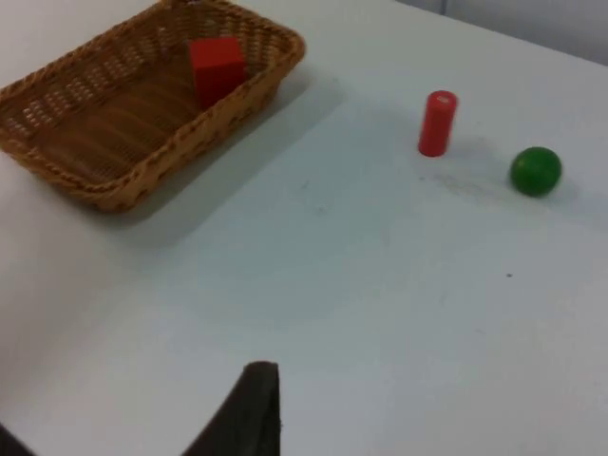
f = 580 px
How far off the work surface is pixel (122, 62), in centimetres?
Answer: It's 3.8 centimeters up.
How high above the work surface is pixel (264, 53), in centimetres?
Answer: It's 3.6 centimeters up.
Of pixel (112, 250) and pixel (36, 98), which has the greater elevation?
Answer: It's pixel (36, 98).
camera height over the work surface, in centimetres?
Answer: The camera is at 38.4 centimeters.
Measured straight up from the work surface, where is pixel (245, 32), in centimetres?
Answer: Its height is 5.0 centimeters.
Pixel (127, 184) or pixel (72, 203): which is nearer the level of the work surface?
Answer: It's pixel (72, 203).
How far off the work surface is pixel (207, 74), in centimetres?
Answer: Its height is 5.8 centimeters.
